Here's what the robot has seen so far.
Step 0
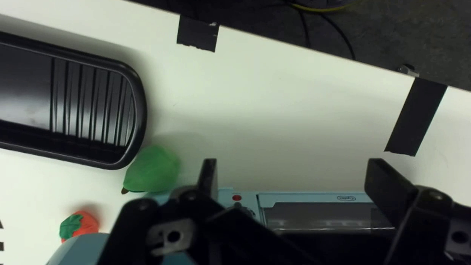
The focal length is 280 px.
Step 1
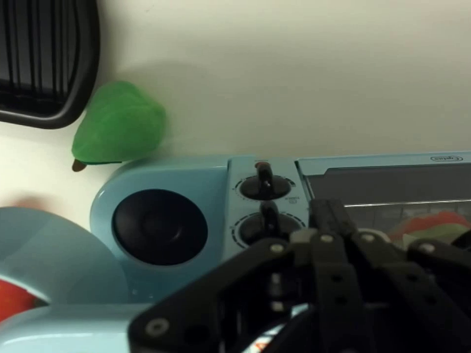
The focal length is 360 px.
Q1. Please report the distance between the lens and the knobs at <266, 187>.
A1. 0.253 m

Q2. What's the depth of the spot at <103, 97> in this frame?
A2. 0.284 m

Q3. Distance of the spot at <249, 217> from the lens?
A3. 0.226 m

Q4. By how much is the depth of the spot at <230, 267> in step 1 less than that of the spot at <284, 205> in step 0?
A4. 0.267 m

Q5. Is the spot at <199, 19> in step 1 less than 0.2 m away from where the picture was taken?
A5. No

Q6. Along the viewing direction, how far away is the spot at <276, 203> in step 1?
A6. 0.239 m

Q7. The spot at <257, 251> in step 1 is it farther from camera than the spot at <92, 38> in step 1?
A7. No

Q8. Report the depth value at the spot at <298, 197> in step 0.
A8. 0.393 m

